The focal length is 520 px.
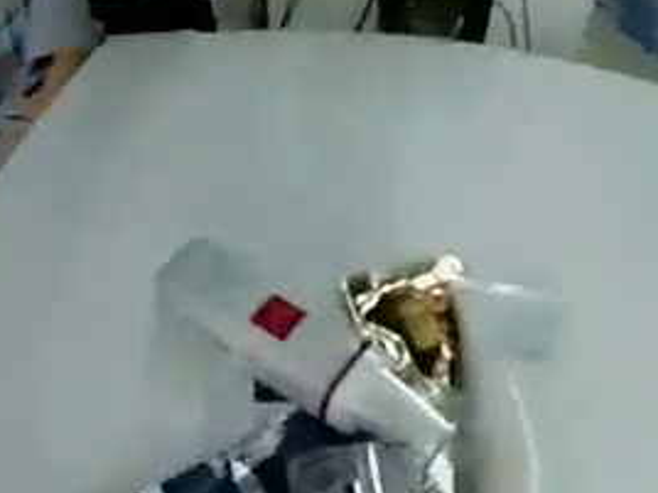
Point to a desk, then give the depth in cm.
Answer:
(146, 145), 30.9 cm

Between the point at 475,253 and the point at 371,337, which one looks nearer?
the point at 371,337

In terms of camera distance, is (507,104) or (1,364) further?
(507,104)

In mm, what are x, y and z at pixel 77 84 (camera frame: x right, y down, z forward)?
(-209, -143, 381)

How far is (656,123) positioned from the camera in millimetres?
383

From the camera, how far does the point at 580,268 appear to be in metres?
0.245

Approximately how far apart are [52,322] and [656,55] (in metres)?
3.542

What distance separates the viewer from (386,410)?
6.12 inches

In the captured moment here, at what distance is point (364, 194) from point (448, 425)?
0.147m

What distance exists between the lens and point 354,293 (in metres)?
0.224

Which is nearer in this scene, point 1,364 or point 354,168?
point 1,364

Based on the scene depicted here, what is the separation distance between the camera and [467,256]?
0.247 m

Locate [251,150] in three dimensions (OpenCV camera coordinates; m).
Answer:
(-0.046, -0.058, 0.304)

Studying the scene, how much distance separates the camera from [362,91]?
1.190 ft

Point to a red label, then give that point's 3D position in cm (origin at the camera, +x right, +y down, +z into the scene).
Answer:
[281,317], at (-1.6, 2.4, 17.2)

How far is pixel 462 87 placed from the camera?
38.1cm

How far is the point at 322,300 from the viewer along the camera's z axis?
8.79 inches

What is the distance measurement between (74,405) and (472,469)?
0.154 meters

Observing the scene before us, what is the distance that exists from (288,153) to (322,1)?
1.592m
